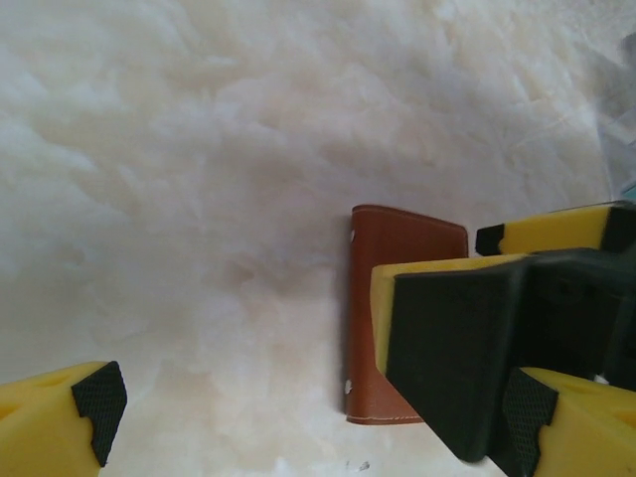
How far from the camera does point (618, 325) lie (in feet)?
0.27

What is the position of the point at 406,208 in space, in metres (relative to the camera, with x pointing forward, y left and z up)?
(0.234, -0.057, 0.020)

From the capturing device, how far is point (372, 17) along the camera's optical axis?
0.26 m

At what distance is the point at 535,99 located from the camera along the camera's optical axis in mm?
330

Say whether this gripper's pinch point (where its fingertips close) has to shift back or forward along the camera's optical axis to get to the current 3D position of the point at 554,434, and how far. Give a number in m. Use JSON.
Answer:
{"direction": "back", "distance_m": 0.017}

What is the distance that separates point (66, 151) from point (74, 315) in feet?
0.21

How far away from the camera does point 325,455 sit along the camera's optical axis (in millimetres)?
178

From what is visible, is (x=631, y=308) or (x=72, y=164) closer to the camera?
(x=631, y=308)

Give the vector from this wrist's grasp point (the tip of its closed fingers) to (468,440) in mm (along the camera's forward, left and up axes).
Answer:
(14, -43, -21)

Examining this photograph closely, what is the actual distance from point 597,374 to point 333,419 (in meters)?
0.12

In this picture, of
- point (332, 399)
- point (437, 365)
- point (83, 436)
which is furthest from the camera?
point (332, 399)

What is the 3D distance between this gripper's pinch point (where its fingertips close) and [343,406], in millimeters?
105

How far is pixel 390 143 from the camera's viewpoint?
0.784 feet

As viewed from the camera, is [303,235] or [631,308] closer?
[631,308]

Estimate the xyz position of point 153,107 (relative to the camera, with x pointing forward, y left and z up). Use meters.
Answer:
(0.175, 0.071, 0.060)

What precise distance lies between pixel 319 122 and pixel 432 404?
0.16 meters

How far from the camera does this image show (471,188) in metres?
0.27

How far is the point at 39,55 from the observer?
0.517ft

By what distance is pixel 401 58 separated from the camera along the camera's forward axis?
26.1cm

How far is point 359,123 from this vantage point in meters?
0.23

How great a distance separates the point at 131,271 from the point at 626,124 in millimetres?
492

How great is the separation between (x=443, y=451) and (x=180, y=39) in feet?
0.83

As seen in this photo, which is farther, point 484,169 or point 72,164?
point 484,169

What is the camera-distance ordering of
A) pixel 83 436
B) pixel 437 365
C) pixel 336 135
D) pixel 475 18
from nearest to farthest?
pixel 83 436
pixel 437 365
pixel 336 135
pixel 475 18

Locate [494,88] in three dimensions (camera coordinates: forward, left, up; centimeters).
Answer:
(30.4, -14.4, 12.0)

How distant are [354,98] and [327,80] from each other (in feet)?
0.06

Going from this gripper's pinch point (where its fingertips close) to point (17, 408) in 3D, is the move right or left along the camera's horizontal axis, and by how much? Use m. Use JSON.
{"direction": "left", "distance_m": 0.054}
